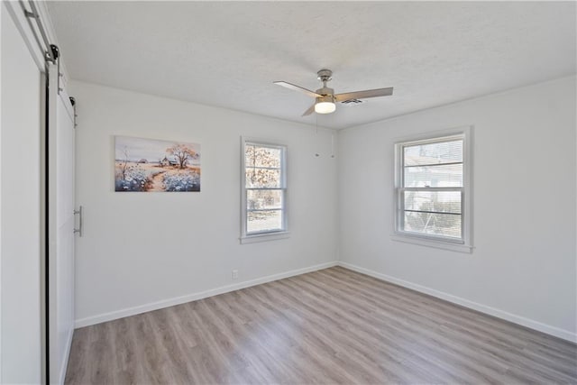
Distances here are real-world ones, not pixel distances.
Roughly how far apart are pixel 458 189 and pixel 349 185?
1810 millimetres

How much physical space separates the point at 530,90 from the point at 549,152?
69 centimetres

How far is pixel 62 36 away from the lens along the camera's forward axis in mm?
2055

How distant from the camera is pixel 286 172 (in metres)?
4.59

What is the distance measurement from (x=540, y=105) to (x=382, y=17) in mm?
2274

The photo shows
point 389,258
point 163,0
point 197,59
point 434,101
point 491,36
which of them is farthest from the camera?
point 389,258

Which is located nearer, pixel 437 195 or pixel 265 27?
pixel 265 27

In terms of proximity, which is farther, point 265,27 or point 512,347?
point 512,347

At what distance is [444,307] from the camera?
11.4 feet

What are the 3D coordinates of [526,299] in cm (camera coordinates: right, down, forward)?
(255, 115, 303)

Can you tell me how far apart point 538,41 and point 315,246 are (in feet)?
12.5

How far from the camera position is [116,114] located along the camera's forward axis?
122 inches

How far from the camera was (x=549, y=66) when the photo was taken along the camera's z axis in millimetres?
2504

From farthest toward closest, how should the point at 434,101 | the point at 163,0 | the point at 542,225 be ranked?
the point at 434,101, the point at 542,225, the point at 163,0

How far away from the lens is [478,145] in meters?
3.38

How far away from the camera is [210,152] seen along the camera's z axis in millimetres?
3764

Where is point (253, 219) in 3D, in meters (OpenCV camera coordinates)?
(-0.53, 0.41, 4.31)

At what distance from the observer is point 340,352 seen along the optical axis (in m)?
2.49

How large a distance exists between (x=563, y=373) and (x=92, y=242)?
442 cm

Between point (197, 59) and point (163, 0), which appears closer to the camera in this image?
point (163, 0)

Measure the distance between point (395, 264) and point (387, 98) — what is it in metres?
2.46

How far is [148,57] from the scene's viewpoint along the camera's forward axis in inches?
93.5

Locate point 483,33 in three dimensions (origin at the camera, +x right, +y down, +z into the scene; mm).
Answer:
(1374, -1117, 1982)
